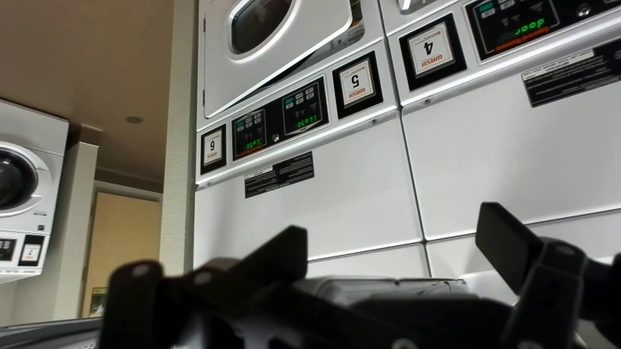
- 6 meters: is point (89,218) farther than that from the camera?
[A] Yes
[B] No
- [B] No
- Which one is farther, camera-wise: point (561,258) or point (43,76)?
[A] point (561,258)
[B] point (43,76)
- [B] point (43,76)
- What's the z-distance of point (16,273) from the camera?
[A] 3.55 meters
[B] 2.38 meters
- [B] 2.38 meters
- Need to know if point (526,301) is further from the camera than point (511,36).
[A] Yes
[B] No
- [B] No
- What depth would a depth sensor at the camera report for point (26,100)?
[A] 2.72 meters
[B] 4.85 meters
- [A] 2.72 meters
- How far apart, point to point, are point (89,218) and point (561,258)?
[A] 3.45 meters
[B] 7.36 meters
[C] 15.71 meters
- [A] 3.45 meters
